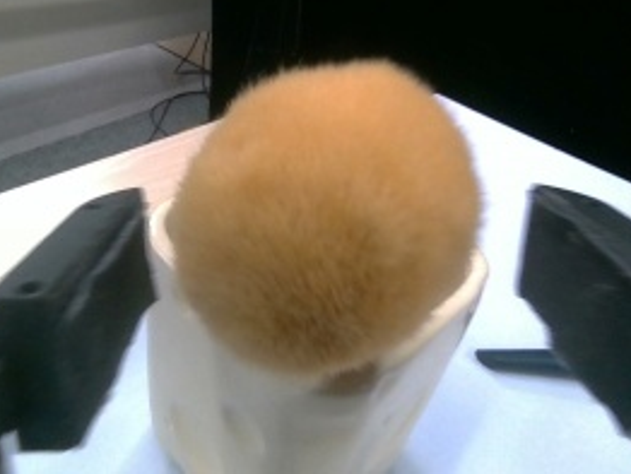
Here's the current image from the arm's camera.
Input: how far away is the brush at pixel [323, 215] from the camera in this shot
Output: Approx. 5.8 cm
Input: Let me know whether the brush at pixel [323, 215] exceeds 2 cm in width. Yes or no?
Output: Yes
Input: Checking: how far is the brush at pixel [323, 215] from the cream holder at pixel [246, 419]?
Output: Approx. 9.2 cm
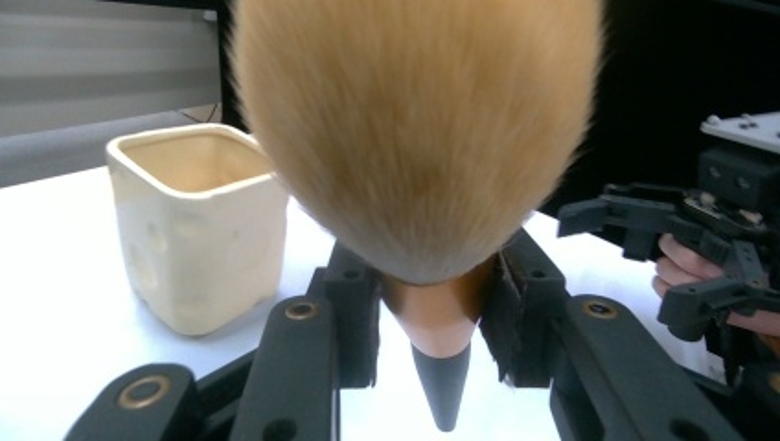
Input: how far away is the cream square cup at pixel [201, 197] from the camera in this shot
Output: Approx. 19.8 cm
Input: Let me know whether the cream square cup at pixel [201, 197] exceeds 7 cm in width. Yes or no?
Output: Yes
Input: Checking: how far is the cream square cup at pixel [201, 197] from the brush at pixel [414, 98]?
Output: Approx. 17.8 cm
